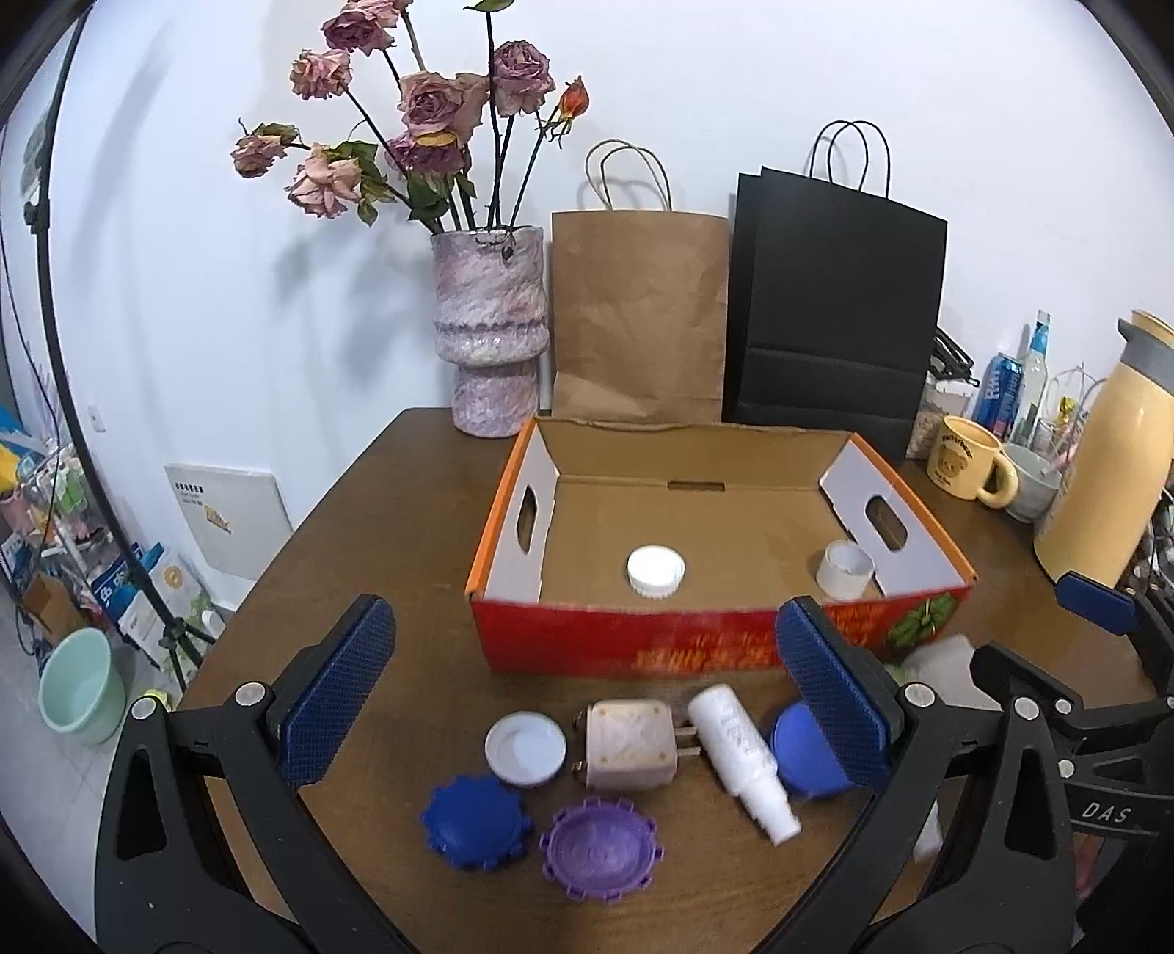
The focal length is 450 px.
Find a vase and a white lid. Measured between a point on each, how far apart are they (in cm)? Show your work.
Vase: at (491, 296), depth ≈ 42.8 cm
White lid: at (654, 568), depth ≈ 31.5 cm
Difference in the image plane ≈ 28.3 cm
Depth difference = 42.8 - 31.5 = 11.3 cm
Total distance = √(difference in the image plane² + depth difference²) = √(28.3² + 11.3²) = 30.5 cm
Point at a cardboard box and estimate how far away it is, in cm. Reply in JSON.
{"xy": [752, 505], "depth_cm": 41.2}
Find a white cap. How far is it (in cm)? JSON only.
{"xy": [764, 796], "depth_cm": 16.0}
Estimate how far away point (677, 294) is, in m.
0.470
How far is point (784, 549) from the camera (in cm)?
35.7
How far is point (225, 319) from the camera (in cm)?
56.6
